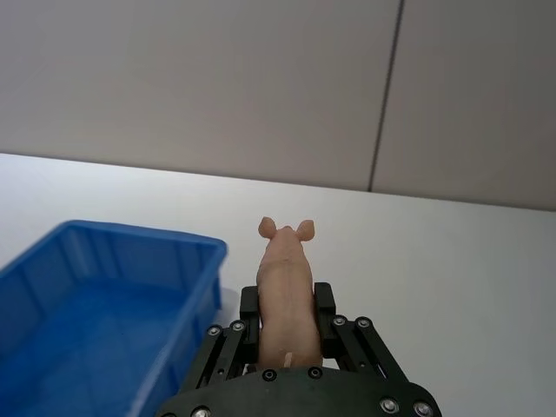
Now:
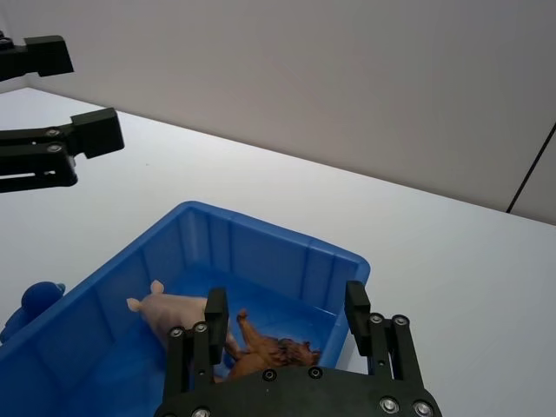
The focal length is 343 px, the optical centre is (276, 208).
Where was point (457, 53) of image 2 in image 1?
[295, 67]
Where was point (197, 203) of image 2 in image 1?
[75, 221]
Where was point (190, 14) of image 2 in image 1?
[62, 54]
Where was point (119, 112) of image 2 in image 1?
[8, 154]
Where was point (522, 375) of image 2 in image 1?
[365, 310]
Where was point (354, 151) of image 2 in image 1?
[236, 159]
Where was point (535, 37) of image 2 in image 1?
[346, 51]
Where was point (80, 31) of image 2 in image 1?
out of view
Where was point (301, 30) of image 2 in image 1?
[167, 60]
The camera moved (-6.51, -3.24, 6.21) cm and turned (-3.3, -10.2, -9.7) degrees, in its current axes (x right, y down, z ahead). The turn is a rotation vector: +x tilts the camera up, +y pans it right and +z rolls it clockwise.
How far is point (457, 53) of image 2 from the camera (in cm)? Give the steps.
In image 1: (295, 67)
Lens distortion: small
Without the rotation = (295, 67) rotated by (3.3, 10.2, 9.7) degrees = (386, 49)
Disparity in x = 386 - 457 = -71 px
Pixels from centre = 386 - 276 = 110 px
Depth = (focal length × move right - pixels from centre × move ahead) / disparity = (343 × (-6.51) - 110 × 6.21) / (-71) = (-2232.93 - 683.1) / (-71) = -2916.03 / (-71) = 41.1 cm
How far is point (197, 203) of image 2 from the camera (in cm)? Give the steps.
In image 1: (75, 221)
Lens distortion: small
Without the rotation = (75, 221) rotated by (3.3, 10.2, 9.7) degrees = (152, 175)
Disparity in x = 152 - 197 = -45 px
Pixels from centre = 152 - 276 = -124 px
Depth = (focal length × move right - pixels from centre × move ahead) / disparity = (343 × (-6.51) - (-124) × 6.21) / (-45) = (-2232.93 - (-770.04)) / (-45) = -1462.89 / (-45) = 32.5 cm
